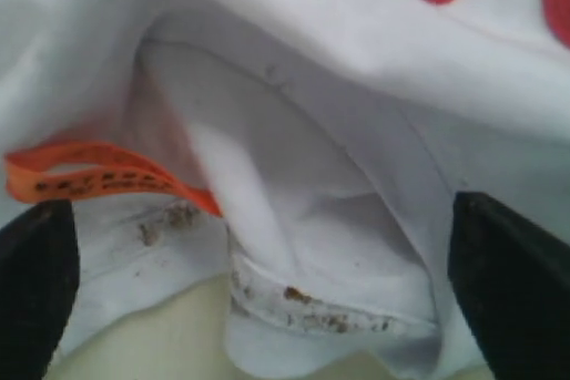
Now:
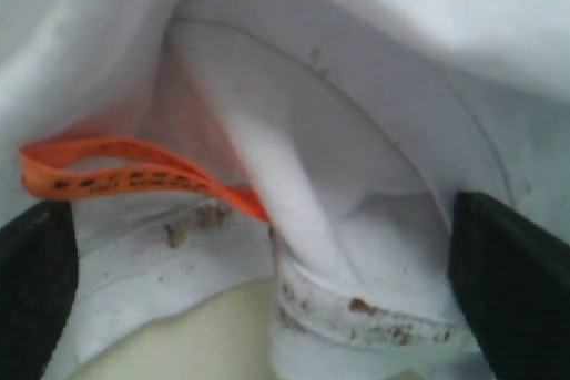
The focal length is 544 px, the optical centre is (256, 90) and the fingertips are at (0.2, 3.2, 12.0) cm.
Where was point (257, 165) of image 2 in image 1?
[213, 168]
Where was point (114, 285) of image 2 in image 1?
[95, 281]
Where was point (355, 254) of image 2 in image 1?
[301, 249]
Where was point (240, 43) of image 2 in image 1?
[203, 62]
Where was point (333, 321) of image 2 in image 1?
[270, 307]
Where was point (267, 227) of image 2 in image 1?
[224, 225]
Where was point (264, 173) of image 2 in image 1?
[218, 175]
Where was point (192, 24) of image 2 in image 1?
[161, 46]
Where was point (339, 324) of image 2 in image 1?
[276, 309]
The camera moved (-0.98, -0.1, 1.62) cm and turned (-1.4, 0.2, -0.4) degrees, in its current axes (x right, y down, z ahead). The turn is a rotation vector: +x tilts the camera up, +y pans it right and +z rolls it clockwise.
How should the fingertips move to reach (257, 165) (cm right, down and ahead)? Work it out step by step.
Match in image 1: (213, 168)
Lens distortion: small
Without the rotation = (213, 168) rotated by (1.4, -0.2, 0.4) degrees = (211, 154)
Shift in x = 211 - 257 = -46 px
Pixels from centre = 211 - 256 = -45 px
Depth = (focal length * move right - pixels from centre * move ahead) / shift = (544 * (-0.98) - (-45) * 1.62) / (-46) = (-533.12 - (-72.9)) / (-46) = -460.22 / (-46) = 10.0 cm
Right of the camera = (x - centre x) * depth / focal length = (257 - 256) * 10.0 / 544 = 0.0 cm
Down from the camera = (y - centre y) * depth / focal length = (165 - 90) * 10.0 / 544 = 1.4 cm
Offset = (right, down, depth) - fingertips = (0.0, 1.4, 10.0) - (0.2, 3.2, 12.0) = (-0.2, -1.8, -2.0) cm
Would the fingertips close on that exact spot? no
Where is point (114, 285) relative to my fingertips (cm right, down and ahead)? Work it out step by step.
Match in image 1: (95, 281)
Lens distortion: small
Without the rotation = (95, 281) rotated by (1.4, -0.2, 0.4) degrees = (93, 265)
Shift in x = 93 - 114 = -21 px
Pixels from centre = 93 - 256 = -163 px
Depth = (focal length * move right - pixels from centre * move ahead) / shift = (544 * (-0.98) - (-163) * 1.62) / (-21) = (-533.12 - (-264.06)) / (-21) = -269.06 / (-21) = 12.8 cm
Right of the camera = (x - centre x) * depth / focal length = (114 - 256) * 12.8 / 544 = -3.3 cm
Down from the camera = (y - centre y) * depth / focal length = (285 - 90) * 12.8 / 544 = 4.6 cm
Offset = (right, down, depth) - fingertips = (-3.3, 4.6, 12.8) - (0.2, 3.2, 12.0) = (-3.5, 1.4, 0.8) cm
Would the fingertips close on that exact spot? maybe
